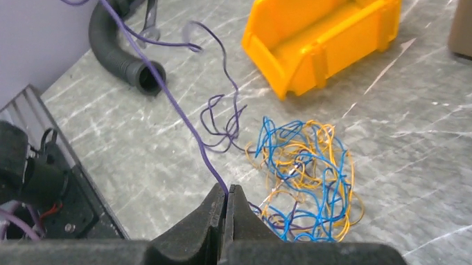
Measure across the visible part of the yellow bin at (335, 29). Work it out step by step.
True size ~ 18.7 cm
Edges: (242, 43), (388, 43)
Apparent size = 388 - 242 = 146 px
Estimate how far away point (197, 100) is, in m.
0.45
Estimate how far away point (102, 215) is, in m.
0.41
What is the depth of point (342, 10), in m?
0.43
